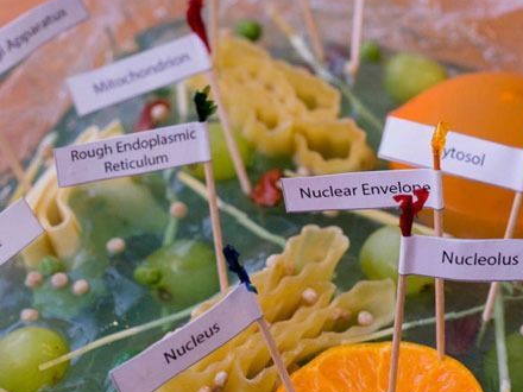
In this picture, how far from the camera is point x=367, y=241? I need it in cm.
Roughly 60.7 centimetres
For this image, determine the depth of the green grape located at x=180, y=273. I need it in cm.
Roughly 59.7 centimetres
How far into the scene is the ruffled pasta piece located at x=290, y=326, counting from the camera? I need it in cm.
Roughly 57.8 centimetres
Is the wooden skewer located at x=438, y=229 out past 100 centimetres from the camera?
No
